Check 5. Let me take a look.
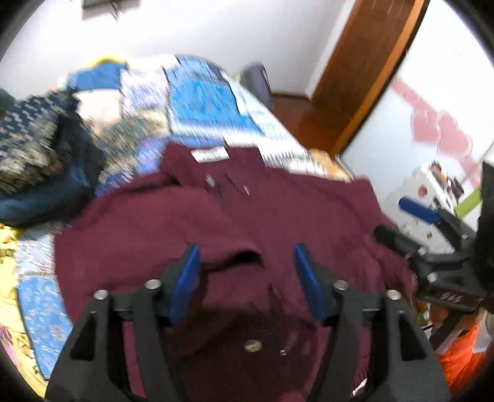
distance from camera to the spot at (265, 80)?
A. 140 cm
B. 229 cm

A

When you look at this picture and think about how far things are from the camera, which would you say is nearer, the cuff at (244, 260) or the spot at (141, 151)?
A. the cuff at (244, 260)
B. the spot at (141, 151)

A

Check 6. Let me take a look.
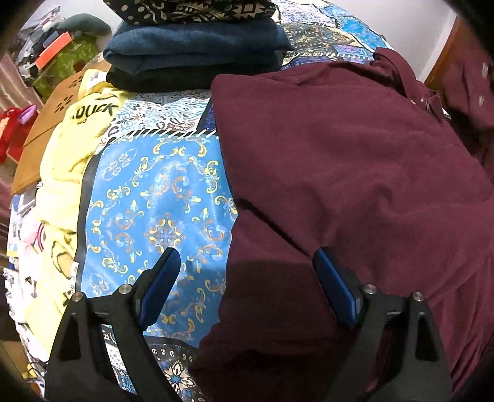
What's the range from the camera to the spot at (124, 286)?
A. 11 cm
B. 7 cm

B

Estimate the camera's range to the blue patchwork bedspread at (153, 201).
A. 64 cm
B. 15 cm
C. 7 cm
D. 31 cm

B

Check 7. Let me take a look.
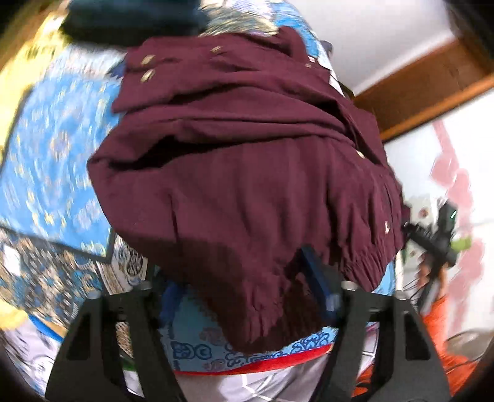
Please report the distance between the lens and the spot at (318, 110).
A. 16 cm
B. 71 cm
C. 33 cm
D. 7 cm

A

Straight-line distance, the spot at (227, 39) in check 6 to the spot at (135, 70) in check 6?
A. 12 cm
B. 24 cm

A

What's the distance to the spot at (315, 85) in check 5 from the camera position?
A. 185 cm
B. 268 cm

A

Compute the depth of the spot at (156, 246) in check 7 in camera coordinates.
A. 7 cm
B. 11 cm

B

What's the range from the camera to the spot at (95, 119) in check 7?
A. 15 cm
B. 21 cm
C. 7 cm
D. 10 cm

A

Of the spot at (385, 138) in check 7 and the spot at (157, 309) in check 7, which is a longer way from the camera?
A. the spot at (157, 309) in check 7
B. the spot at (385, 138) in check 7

B

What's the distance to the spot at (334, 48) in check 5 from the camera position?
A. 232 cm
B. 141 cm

B

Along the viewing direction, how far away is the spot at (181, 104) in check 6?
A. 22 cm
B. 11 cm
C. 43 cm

A

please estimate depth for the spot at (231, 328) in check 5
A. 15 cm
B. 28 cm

A

